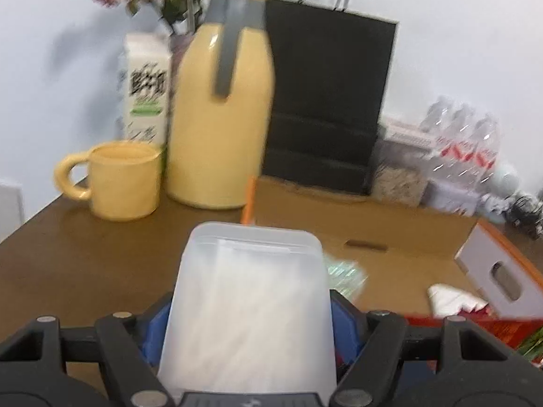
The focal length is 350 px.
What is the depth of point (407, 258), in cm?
43.2
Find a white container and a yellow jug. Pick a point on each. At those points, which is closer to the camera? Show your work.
White container: at (250, 320), depth ≈ 11.2 cm
Yellow jug: at (225, 82), depth ≈ 39.4 cm
Depths: 11.2 < 39.4
Answer: white container
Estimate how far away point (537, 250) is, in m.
0.542
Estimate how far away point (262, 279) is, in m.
0.124
